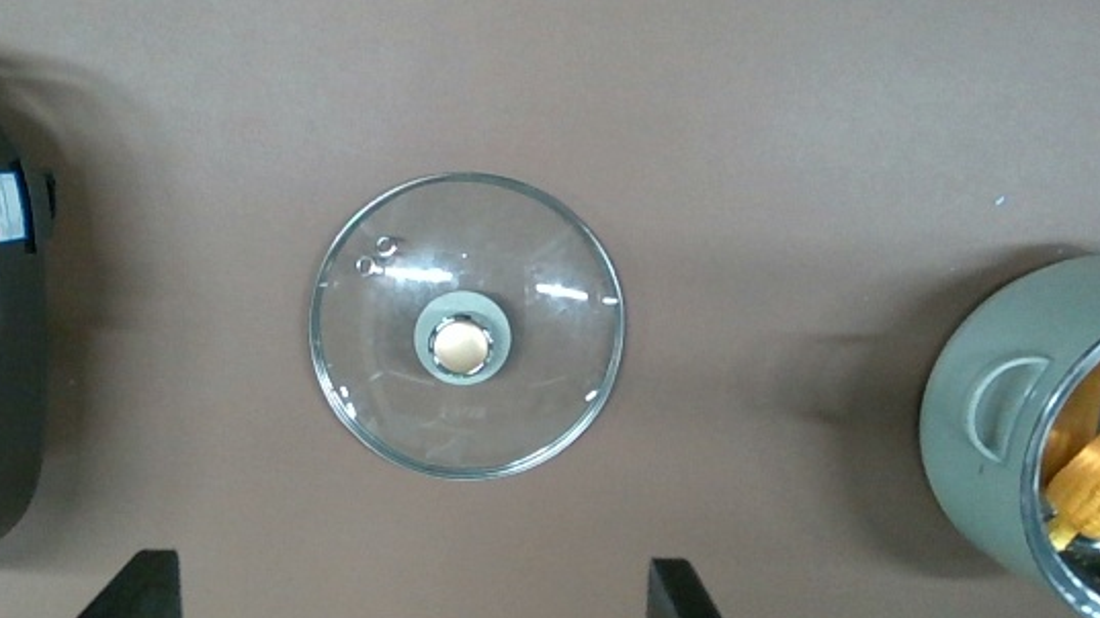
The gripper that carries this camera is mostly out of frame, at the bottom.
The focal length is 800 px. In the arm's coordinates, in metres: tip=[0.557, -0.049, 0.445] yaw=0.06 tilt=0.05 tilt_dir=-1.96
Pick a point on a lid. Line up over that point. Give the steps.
Lid: at (466, 322)
Where the gripper would land: (464, 311)
Error right in the image ≈ 0.002 m
Error up in the image ≈ -0.007 m
Image right, in the arm's axes = (cos(yaw), sin(yaw)) = (cos(0.06), sin(0.06)) = (0.998, 0.060)
Image up, in the arm's axes = (-sin(yaw), cos(yaw)) = (-0.060, 0.998)
Move = error right × image right + error up × image up = 0.002 × (0.998, 0.060) + (-0.007) × (-0.060, 0.998) = (0.002, -0.007) m
New position = tip + move = (0.557, -0.049) + (0.002, -0.007) = (0.559, -0.056) m
Distance to move = √(0.002² + (-0.007)²) = 0.007 m
Lined up before the move (within 0.02 m)? 0.007 < 0.02, so yes
